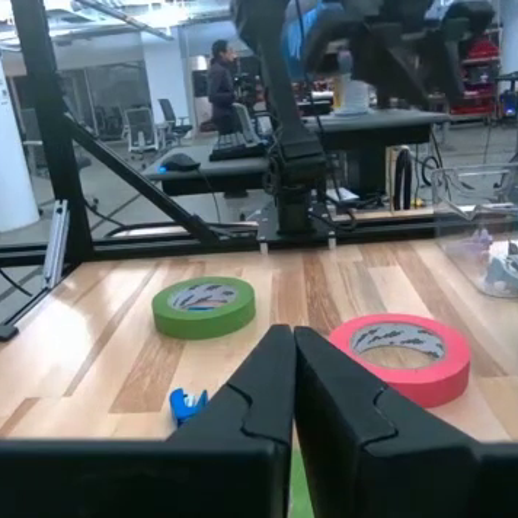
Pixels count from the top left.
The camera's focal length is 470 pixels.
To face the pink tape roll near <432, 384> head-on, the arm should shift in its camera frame down.
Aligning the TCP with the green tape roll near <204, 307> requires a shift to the left.
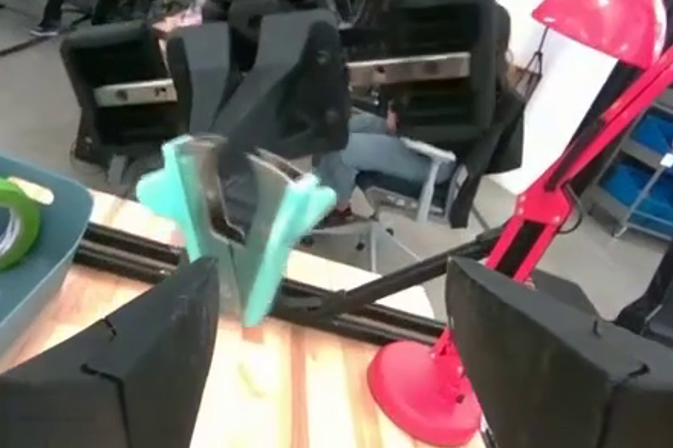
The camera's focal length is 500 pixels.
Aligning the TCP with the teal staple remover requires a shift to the left.
